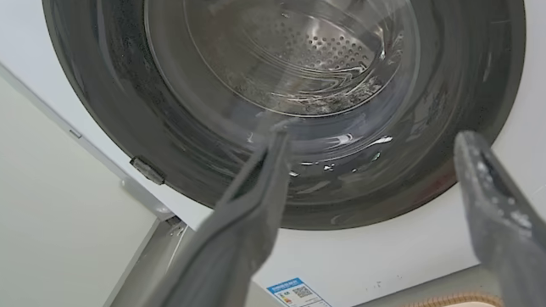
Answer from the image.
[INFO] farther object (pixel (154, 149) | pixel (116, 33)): Pixel (154, 149).
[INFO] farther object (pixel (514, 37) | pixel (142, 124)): Pixel (142, 124).
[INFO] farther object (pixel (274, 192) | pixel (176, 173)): Pixel (176, 173).
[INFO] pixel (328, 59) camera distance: 19.3 inches.
